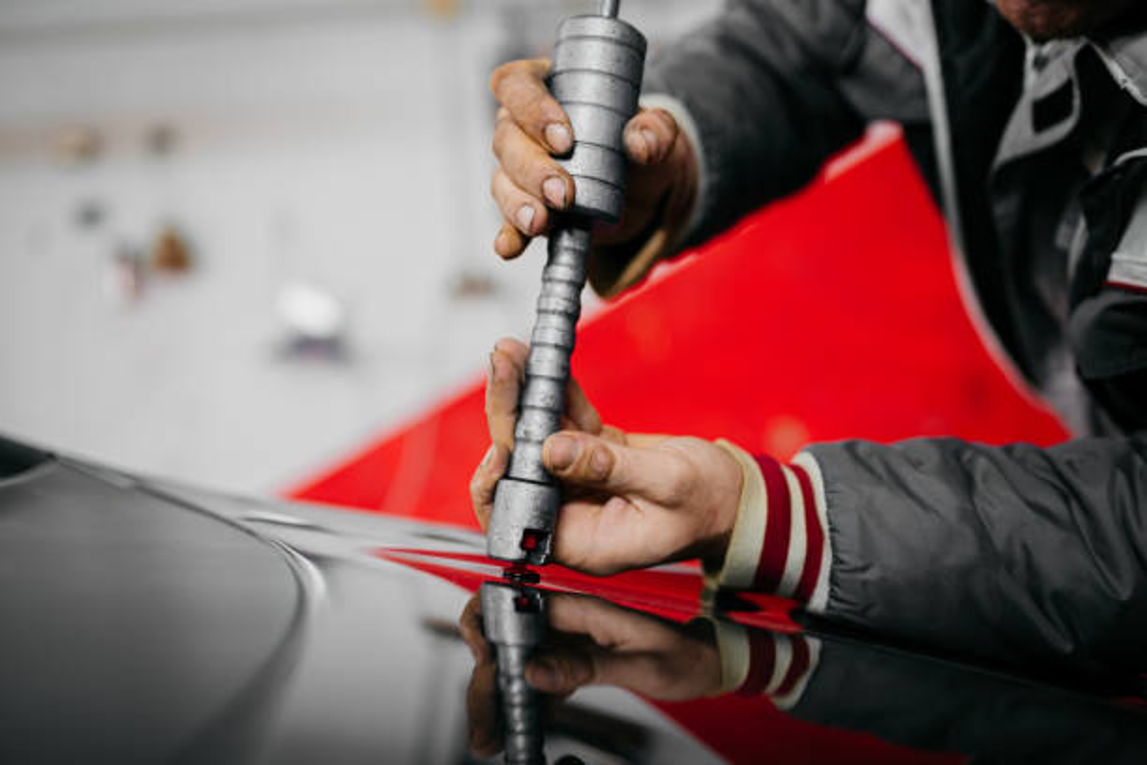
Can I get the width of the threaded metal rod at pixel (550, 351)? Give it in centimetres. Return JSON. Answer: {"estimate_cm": 1.7}
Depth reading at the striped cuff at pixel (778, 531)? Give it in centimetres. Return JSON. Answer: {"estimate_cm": 41.4}
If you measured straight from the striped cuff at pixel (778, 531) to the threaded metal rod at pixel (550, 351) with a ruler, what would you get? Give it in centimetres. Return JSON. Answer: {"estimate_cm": 13.8}
